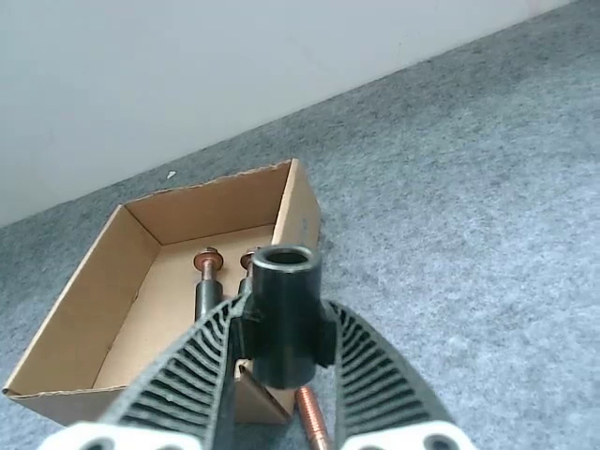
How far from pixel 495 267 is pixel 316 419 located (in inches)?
4.88

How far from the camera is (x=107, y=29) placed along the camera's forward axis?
389 millimetres

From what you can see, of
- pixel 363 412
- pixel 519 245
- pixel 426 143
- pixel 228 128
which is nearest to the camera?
pixel 363 412

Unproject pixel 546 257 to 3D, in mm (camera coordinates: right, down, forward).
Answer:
(125, 17, 225)

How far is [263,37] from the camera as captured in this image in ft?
1.328

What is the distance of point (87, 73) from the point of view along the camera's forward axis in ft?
1.357

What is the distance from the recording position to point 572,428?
0.167m

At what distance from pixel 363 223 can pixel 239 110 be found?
8.92 inches

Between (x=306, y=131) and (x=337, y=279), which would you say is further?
(x=306, y=131)

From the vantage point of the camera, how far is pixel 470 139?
31.6 cm

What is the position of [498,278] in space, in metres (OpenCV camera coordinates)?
(0.100, 0.028, 0.226)

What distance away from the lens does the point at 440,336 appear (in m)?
0.215

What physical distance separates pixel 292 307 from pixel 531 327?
14.6 centimetres

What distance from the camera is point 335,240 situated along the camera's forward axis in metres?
0.292

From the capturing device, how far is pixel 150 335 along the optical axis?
0.953 ft

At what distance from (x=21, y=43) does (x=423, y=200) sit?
391 millimetres

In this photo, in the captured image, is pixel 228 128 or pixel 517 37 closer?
pixel 517 37
